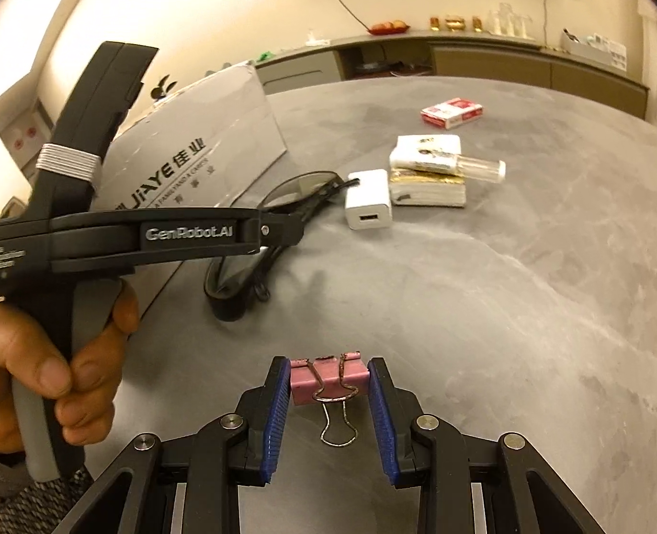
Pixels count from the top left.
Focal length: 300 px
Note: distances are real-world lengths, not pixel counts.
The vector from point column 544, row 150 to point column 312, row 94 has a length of 0.407 meters.
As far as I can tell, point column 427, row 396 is 0.114 meters from the camera.
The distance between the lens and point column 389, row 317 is 0.146 meters.
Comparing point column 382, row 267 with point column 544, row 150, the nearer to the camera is point column 382, row 267.
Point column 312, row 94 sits 0.481 meters from the camera.
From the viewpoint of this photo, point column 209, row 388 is 0.140 meters away.
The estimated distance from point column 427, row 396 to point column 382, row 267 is 0.079 meters.
